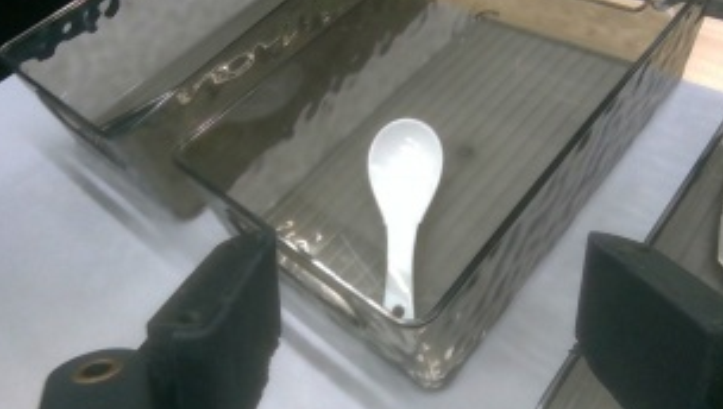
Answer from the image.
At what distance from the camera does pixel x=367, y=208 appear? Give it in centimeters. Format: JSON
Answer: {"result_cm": 30.2}
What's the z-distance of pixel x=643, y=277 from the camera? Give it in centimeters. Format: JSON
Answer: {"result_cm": 7.8}
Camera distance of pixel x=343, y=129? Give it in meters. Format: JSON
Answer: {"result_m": 0.335}
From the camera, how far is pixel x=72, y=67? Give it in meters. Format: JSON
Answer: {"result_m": 0.375}
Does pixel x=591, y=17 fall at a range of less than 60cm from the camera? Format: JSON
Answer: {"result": true}
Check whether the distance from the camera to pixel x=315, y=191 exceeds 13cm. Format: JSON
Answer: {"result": true}
